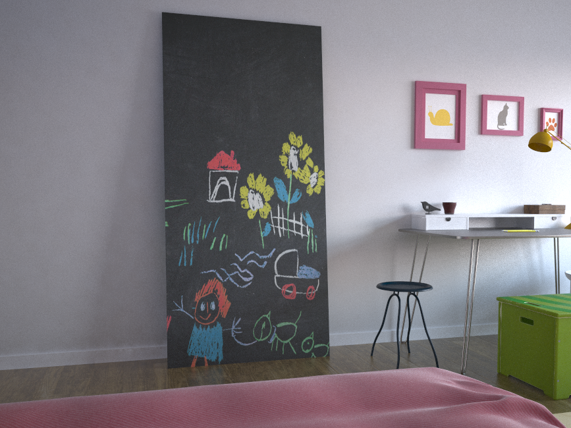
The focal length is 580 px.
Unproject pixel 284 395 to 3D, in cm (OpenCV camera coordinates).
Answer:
(0, 45, 142)

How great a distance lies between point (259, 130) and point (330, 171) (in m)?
0.55

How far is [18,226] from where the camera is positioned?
325 centimetres

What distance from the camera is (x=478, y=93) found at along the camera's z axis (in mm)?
3958

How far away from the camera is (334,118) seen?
3702mm

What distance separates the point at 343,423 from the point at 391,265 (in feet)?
8.70

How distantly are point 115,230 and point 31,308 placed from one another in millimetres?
627

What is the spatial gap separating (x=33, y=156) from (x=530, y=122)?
3.23 m

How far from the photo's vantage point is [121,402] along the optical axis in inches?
54.2

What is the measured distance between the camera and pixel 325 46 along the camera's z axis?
145 inches

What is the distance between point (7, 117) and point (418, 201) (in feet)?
8.25

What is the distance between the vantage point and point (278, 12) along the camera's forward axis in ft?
11.8

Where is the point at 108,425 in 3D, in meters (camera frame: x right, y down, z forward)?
(-0.38, 0.46, 1.25)

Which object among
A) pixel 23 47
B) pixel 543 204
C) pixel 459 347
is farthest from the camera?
pixel 543 204

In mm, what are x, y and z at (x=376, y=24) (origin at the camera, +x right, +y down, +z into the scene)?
(582, -1211, 3755)

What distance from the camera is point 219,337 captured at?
3337mm

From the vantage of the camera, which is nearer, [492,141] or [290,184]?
[290,184]

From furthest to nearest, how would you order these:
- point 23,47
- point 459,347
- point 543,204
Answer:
point 543,204, point 459,347, point 23,47

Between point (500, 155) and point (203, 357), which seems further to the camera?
point (500, 155)

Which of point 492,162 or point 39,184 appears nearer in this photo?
point 39,184

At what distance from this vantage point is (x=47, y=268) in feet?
10.8

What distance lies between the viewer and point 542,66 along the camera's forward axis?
4079mm

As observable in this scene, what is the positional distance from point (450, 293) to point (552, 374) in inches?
49.3
